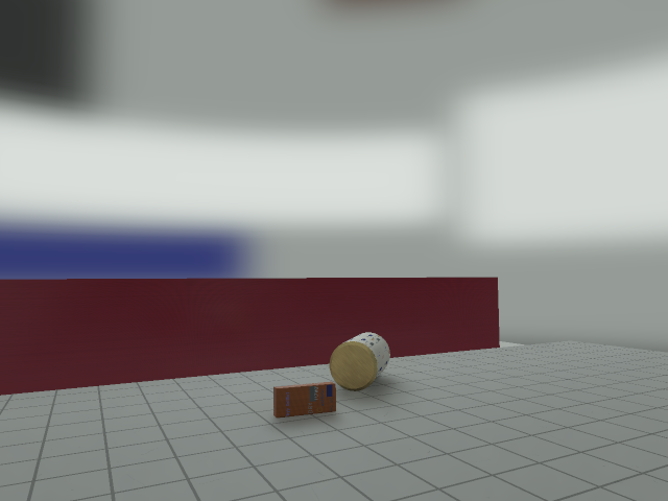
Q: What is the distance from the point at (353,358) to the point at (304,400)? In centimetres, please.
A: 12.8
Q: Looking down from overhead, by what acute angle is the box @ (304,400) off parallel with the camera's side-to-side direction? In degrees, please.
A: 21
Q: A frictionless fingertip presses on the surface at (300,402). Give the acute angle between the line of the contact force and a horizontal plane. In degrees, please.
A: 0
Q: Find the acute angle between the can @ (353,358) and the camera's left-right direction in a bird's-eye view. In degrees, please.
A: 75
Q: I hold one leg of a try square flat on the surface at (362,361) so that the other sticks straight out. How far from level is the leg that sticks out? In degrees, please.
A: 0
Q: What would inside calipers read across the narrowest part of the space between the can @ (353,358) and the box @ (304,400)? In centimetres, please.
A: 8.9
